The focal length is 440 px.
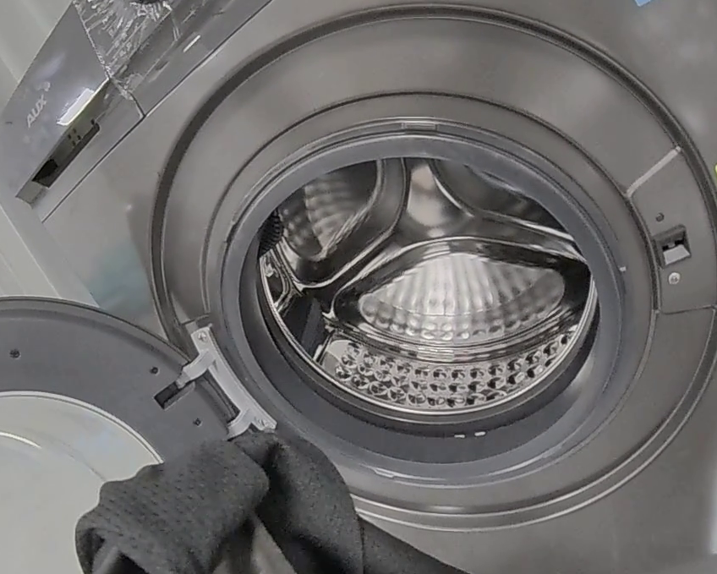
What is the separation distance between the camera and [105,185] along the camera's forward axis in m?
0.34

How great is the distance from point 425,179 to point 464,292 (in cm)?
17.7

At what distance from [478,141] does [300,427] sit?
315mm

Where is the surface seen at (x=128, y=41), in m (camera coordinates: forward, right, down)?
(0.258, -0.154, -0.181)

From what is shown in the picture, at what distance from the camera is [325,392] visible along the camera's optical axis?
1.584ft

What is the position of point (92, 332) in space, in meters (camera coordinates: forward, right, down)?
(0.338, -0.229, 0.045)

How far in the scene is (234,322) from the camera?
390 mm

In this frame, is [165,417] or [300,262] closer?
[165,417]

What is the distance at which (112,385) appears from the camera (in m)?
0.35

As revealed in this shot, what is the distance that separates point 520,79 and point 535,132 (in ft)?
0.11

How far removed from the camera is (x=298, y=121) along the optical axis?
0.961 ft

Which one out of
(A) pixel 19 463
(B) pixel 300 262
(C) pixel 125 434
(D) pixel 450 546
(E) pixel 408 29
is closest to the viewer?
(E) pixel 408 29

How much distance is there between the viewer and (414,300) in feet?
2.25

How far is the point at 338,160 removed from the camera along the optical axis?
0.957ft

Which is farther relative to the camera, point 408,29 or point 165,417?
point 165,417

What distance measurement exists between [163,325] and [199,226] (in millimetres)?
126

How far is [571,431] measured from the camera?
0.35 meters

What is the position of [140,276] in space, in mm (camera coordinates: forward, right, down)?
(390, -207, -9)

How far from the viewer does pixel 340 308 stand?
2.402 feet

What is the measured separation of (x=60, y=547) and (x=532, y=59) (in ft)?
1.71

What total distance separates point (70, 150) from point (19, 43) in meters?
0.86

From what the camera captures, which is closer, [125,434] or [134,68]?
[134,68]

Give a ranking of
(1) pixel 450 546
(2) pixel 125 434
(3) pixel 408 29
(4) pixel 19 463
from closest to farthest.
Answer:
(3) pixel 408 29, (4) pixel 19 463, (2) pixel 125 434, (1) pixel 450 546
